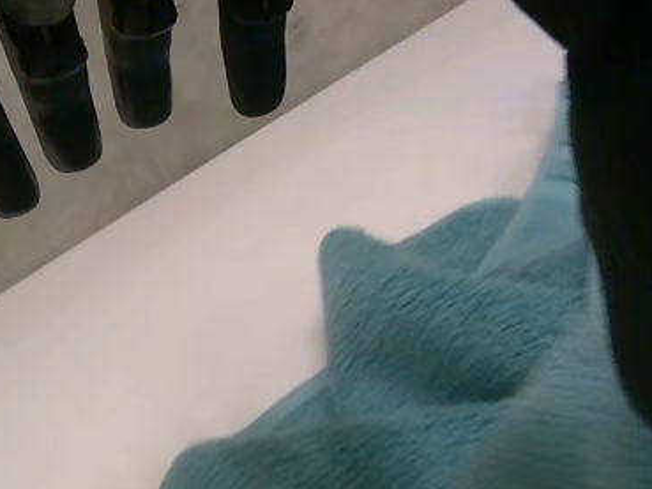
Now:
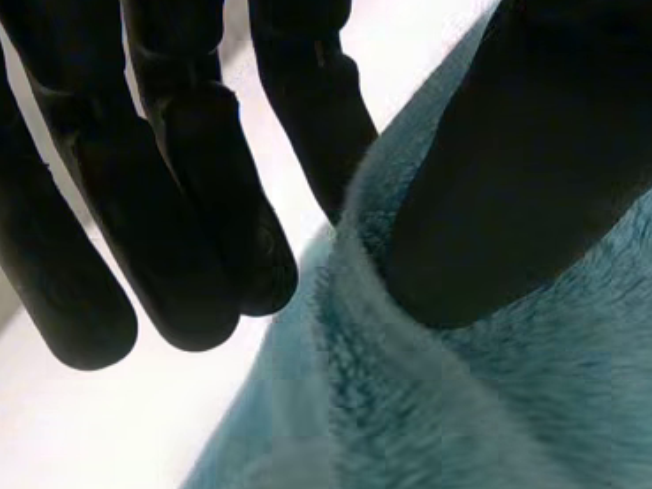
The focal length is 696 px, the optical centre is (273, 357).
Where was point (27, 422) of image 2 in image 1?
out of view
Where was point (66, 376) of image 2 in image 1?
out of view
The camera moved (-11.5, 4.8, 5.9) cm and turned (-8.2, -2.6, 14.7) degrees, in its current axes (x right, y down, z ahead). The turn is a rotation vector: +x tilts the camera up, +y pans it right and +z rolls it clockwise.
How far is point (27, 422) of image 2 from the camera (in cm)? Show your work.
In image 1: out of view, so can't triangulate
Depth by eye: about 51.0 cm
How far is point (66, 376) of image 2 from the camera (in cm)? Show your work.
In image 1: out of view, so can't triangulate
Depth by eye: about 51.3 cm
